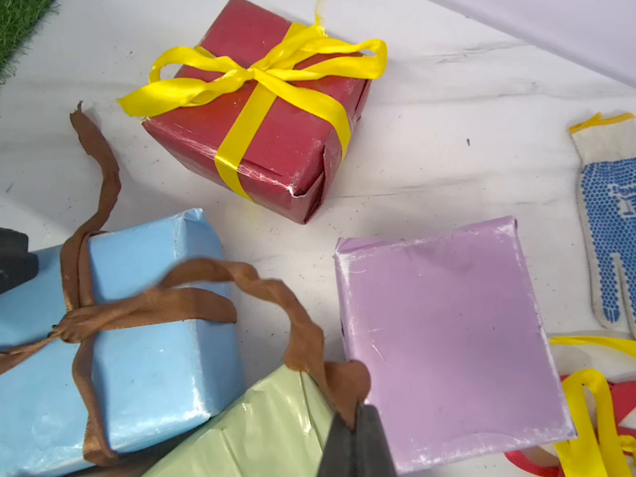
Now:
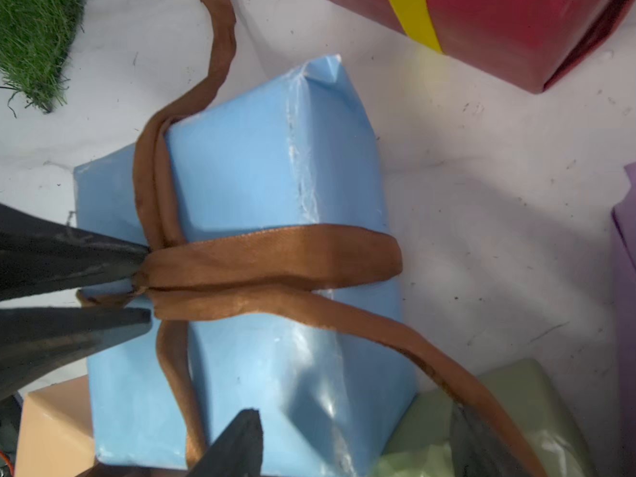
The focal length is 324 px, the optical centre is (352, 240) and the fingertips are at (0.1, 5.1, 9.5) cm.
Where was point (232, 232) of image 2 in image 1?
[132, 297]
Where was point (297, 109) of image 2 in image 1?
[179, 233]
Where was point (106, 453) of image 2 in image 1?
out of view
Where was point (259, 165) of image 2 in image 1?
[154, 260]
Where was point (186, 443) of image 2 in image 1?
[85, 437]
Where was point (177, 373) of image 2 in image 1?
[87, 383]
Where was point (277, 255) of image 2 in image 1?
[164, 304]
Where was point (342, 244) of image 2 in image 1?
[203, 298]
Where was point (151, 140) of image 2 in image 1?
[77, 244]
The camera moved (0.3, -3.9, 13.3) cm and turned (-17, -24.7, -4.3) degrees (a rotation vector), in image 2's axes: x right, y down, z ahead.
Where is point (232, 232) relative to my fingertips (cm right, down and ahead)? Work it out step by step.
Same point in image 1: (132, 297)
Lens distortion: small
Corrected for the turn = (132, 297) rotated by (17, 24.7, 4.3) degrees = (299, 188)
Shift in x = 299 − 232 = 67 px
Pixels from centre = 299 − 352 = -53 px
Depth = (focal length × move right − pixels from centre × move ahead) ÷ shift = (324 × 0.3 − (-53) × 13.3) ÷ 67 = (97.2 − (-704.9)) ÷ 67 = 802.1 ÷ 67 = 12.0 cm
Right of the camera = (x − centre x) × depth ÷ focal length = (232 − 352) × 12.0 ÷ 324 = -4.4 cm
Down from the camera = (y − centre y) × depth ÷ focal length = (232 − 240) × 12.0 ÷ 324 = -0.3 cm
Offset = (right, down, depth) − fingertips = (-4.4, -0.3, 12.0) − (0.1, 5.1, 9.5) = (-4.5, -5.4, 2.5) cm
Is that point where the fingertips would close? no
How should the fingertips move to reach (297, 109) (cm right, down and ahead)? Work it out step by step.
Same point in image 1: (179, 233)
Lens distortion: small
Corrected for the turn = (179, 233) rotated by (17, 24.7, 4.3) degrees = (333, 132)
Shift in x = 333 − 297 = 36 px
Pixels from centre = 333 − 352 = -19 px
Depth = (focal length × move right − pixels from centre × move ahead) ÷ shift = (324 × 0.3 − (-19) × 13.3) ÷ 36 = (97.2 − (-252.7)) ÷ 36 = 349.9 ÷ 36 = 9.7 cm
Right of the camera ≈ -1.7 cm
Down from the camera ≈ -3.7 cm
Offset = (right, down, depth) − fingertips = (-1.7, -3.7, 9.7) − (0.1, 5.1, 9.5) = (-1.8, -8.8, 0.2) cm
Is that point where the fingertips would close? no
